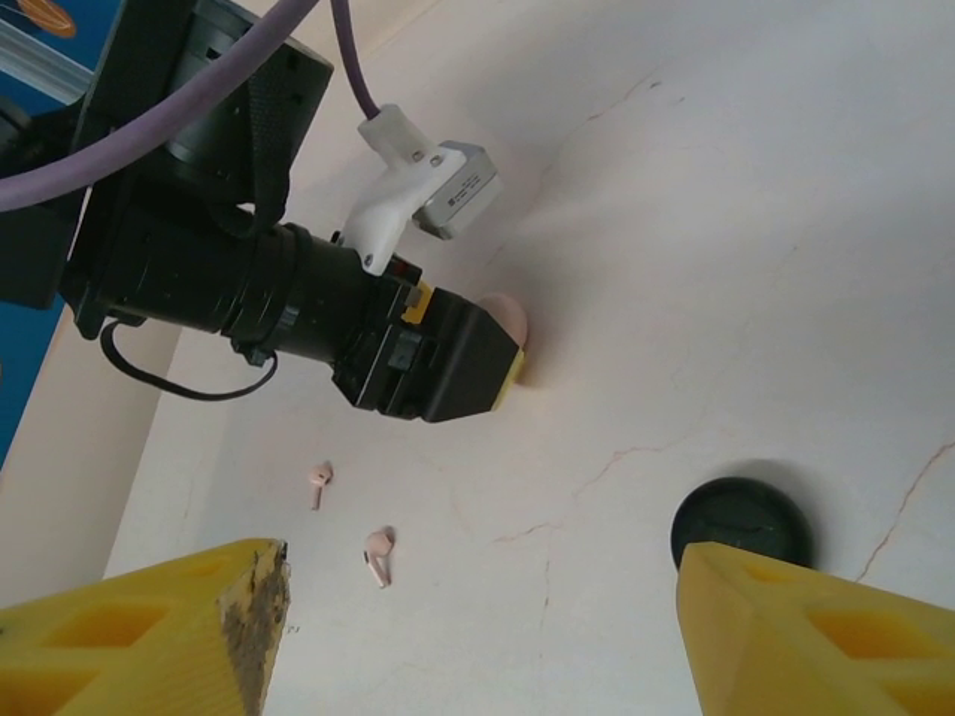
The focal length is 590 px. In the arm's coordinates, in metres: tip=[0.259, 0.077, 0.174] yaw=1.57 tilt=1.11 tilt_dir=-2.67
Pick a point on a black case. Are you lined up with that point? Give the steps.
Black case: pixel (742, 522)
Where the gripper would land if lowered straight down: (801, 610)
Gap right in the picture ≈ -0.008 m
Gap up in the picture ≈ 0.029 m
Picture right, in the arm's axes = (cos(yaw), sin(yaw)) = (cos(1.57), sin(1.57)) = (0.001, 1.000)
Picture up, in the arm's axes = (-sin(yaw), cos(yaw)) = (-1.000, 0.001)
Move = gap right · picture right + gap up · picture up = -0.008 · (0.001, 1.000) + 0.029 · (-1.000, 0.001) = (-0.029, -0.008) m
New position = tip + move = (0.259, 0.077) + (-0.029, -0.008) = (0.230, 0.069) m
Distance to move = √((-0.029)² + (-0.008)²) = 0.030 m
Lined up (within 0.02 m)? 0.030 ≥ 0.02, so no
